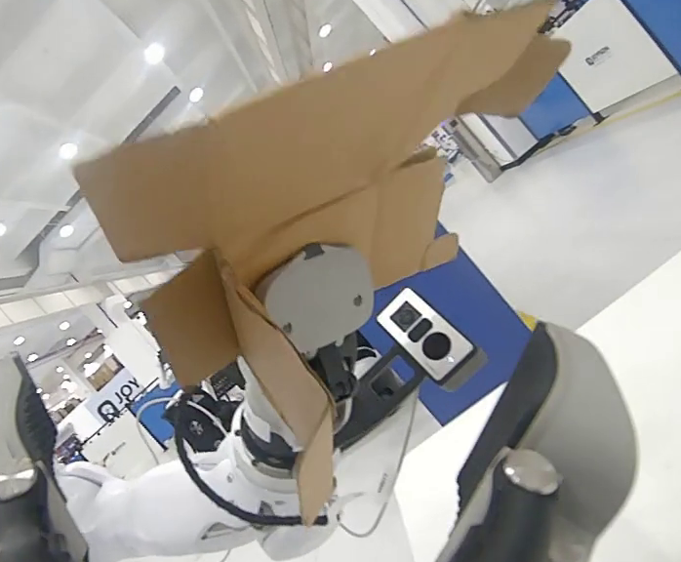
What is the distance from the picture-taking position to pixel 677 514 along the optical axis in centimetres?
38.2

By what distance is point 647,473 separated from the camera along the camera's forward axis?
0.434m

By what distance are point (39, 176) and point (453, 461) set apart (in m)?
5.540

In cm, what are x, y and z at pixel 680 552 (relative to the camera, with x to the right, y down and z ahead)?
(24.0, 19.1, 35.2)

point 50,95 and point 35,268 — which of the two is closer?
point 50,95

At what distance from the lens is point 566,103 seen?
5.595m

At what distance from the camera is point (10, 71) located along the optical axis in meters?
3.718

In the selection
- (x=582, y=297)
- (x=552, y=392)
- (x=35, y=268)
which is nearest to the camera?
(x=552, y=392)

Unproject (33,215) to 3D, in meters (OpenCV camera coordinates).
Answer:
(-3.533, -0.817, 5.033)

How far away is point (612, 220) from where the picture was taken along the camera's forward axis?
10.227 feet

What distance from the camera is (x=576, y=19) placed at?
16.136 ft

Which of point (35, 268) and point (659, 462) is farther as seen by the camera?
point (35, 268)

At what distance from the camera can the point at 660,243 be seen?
2.465m

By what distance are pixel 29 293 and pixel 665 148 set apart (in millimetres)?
6388

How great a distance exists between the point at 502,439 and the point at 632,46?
5.565m

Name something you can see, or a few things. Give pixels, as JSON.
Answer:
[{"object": "carton", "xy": [315, 164]}]

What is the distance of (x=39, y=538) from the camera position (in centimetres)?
6.4

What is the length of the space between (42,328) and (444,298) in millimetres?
5561
